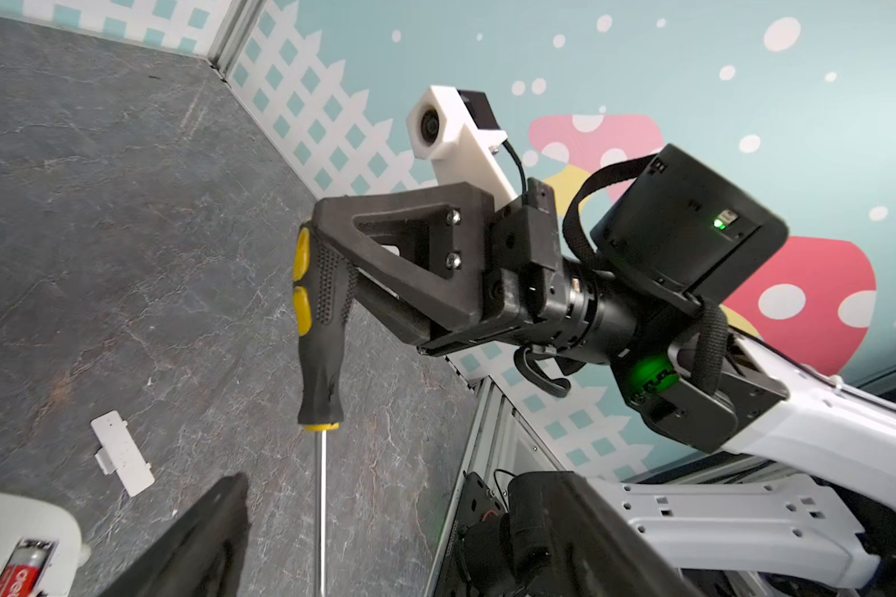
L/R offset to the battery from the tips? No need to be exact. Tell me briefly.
Roughly 18 centimetres to the left.

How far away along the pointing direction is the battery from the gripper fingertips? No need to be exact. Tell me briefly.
Still 4 centimetres.

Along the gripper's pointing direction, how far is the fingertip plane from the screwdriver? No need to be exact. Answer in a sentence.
I'd say 8 centimetres.

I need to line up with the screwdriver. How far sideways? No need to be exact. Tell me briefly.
3 centimetres to the left or so.

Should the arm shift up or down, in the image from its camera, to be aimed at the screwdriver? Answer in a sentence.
Move up in the image.

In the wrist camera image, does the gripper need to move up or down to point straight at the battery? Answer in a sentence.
It has to go down to point at the battery.

